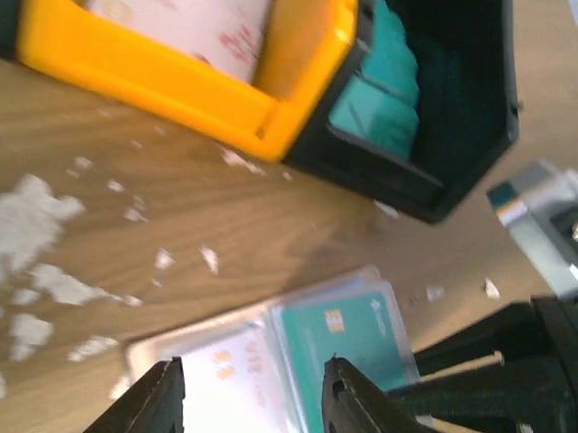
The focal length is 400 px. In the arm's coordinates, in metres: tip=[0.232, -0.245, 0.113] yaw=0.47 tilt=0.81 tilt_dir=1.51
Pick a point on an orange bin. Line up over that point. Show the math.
Orange bin: at (65, 43)
Where the gripper would land: (147, 363)
Offset right in the image ≈ -0.048 m
Offset up in the image ≈ 0.123 m
Image right, in the arm's axes = (cos(yaw), sin(yaw)) = (cos(0.47), sin(0.47)) = (0.892, 0.453)
Image up, in the arm's axes = (-sin(yaw), cos(yaw)) = (-0.453, 0.892)
Move = offset right * image right + offset up * image up = -0.048 * (0.892, 0.453) + 0.123 * (-0.453, 0.892) = (-0.099, 0.088) m
Target = tip + move = (0.232, -0.245) + (-0.099, 0.088) = (0.133, -0.157) m
Distance to move = sqrt((-0.099)^2 + 0.088^2) = 0.132 m
Lined up to begin with (within 0.02 m)? 0.132 >= 0.02, so no
